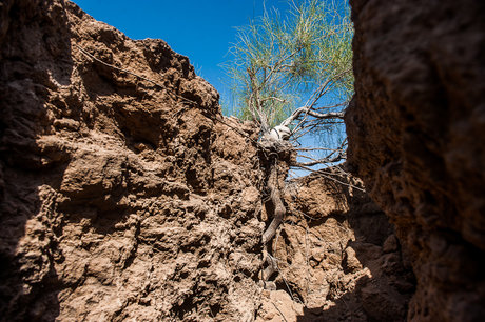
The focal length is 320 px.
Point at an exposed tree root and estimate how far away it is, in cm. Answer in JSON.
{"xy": [276, 205], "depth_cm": 339.9}
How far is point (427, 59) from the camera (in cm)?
111.3
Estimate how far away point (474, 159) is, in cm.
103.3
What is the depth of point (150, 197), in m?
2.058
